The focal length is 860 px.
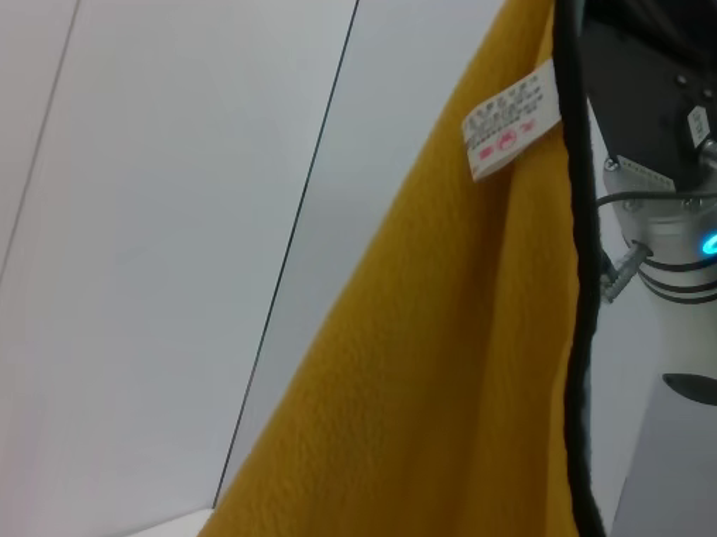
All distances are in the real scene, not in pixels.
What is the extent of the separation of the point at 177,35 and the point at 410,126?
0.311m

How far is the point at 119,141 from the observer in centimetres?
59.5

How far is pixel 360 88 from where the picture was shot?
0.903 metres

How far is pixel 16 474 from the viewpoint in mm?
578

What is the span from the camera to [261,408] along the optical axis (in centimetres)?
88.9

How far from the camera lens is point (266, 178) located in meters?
0.817

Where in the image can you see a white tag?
[513, 123]

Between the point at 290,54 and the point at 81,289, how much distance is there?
32.3cm

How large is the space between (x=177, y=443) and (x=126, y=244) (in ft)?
0.752

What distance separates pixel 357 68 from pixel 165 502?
47.3 centimetres

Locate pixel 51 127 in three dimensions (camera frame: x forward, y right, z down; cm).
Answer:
(52.9, -18.4, -8.5)

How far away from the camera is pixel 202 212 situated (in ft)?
2.367

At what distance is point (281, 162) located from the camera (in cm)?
84.2

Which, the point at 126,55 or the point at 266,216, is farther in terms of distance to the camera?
the point at 266,216

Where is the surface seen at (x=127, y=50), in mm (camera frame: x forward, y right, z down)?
(580, -152, -144)

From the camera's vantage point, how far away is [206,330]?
0.780m

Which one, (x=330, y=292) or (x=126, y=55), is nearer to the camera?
(x=126, y=55)
